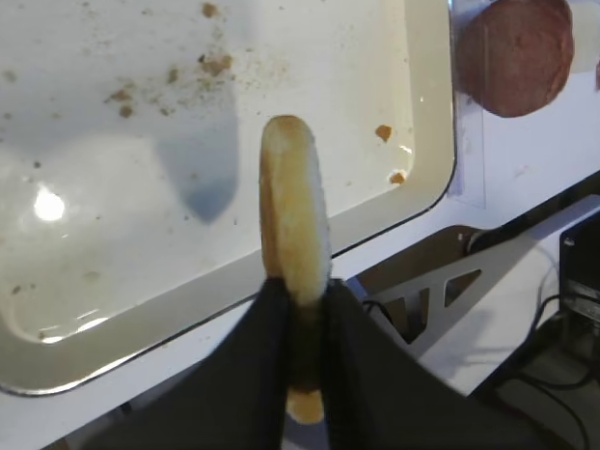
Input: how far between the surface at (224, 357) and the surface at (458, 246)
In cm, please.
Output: 48.4 centimetres
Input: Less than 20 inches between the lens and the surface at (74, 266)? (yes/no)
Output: yes
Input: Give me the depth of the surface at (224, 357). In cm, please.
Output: 8.1 centimetres
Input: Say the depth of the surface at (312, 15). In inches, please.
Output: 9.1 inches
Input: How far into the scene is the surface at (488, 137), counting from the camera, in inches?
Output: 13.1 inches
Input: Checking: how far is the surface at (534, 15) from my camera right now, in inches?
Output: 9.2 inches
